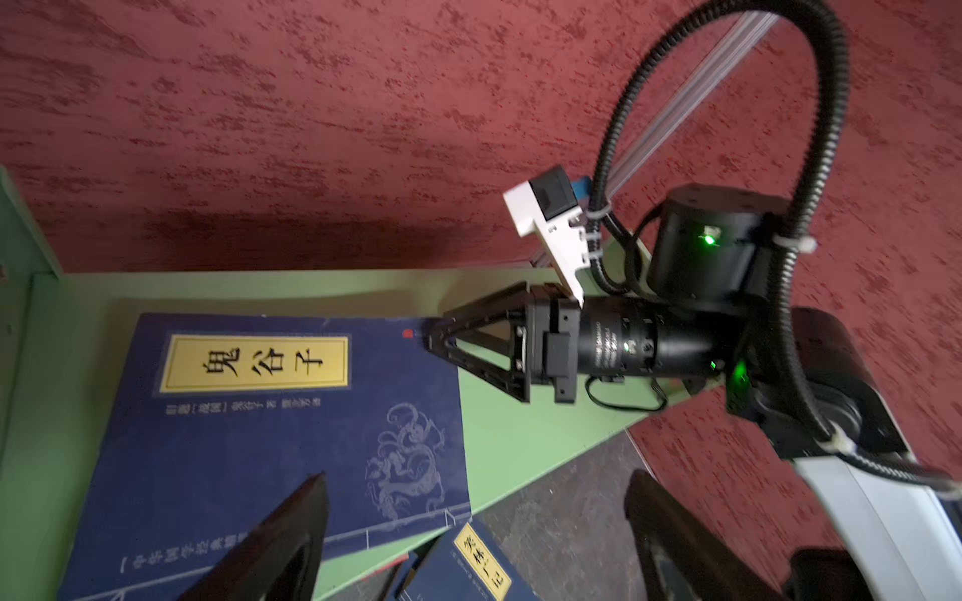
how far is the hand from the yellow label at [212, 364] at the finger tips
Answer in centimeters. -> Approx. 17.3 centimeters
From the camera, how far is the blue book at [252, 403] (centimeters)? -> Approx. 18.7 centimeters
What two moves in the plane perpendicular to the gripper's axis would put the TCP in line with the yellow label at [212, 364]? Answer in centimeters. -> Left: 14.6 centimeters, down: 2.6 centimeters
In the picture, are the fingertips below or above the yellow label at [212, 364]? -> Below
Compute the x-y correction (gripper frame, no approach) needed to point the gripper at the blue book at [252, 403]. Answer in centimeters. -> Left: 12.5 centimeters, down: 4.5 centimeters
